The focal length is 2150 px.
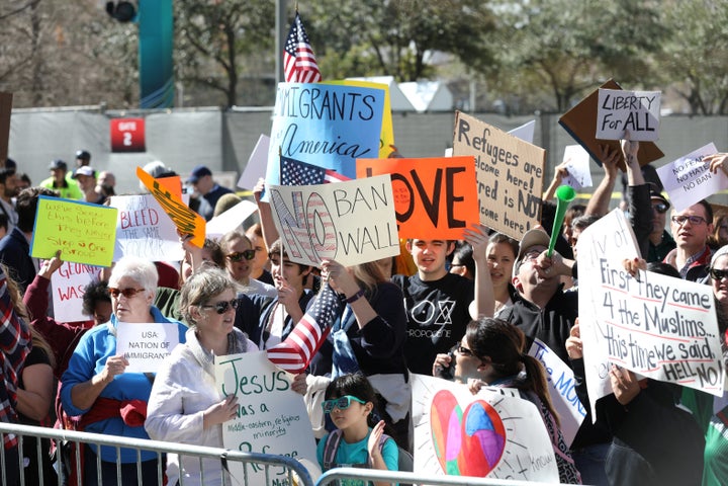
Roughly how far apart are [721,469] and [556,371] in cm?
113

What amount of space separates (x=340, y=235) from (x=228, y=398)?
1.32 meters

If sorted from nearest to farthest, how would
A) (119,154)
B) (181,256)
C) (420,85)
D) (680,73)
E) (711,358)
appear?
(711,358)
(181,256)
(119,154)
(420,85)
(680,73)

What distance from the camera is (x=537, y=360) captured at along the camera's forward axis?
8.91m

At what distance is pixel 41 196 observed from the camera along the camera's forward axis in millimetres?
13320

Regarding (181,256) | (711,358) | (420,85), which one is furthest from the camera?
(420,85)

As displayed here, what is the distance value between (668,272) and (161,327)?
239cm

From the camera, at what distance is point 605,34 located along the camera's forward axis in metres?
71.3

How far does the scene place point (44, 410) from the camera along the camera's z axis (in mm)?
10320

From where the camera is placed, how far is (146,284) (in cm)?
1053

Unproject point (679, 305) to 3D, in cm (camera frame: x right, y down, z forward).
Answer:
(114, 23, 779)

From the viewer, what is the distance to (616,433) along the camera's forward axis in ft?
29.5

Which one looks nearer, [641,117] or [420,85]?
[641,117]

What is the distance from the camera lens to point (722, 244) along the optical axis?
46.8 feet

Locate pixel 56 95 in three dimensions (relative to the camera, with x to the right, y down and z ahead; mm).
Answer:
(-10340, -4941, 72250)

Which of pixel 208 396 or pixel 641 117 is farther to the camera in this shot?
pixel 641 117

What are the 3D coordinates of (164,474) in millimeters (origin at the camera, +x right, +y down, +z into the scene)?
(-949, 1098, 10227)

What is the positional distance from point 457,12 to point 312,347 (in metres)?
43.8

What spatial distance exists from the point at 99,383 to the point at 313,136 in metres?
3.78

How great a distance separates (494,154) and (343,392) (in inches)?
141

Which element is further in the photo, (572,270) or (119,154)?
(119,154)

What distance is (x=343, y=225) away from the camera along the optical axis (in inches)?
401

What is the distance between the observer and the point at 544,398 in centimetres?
875
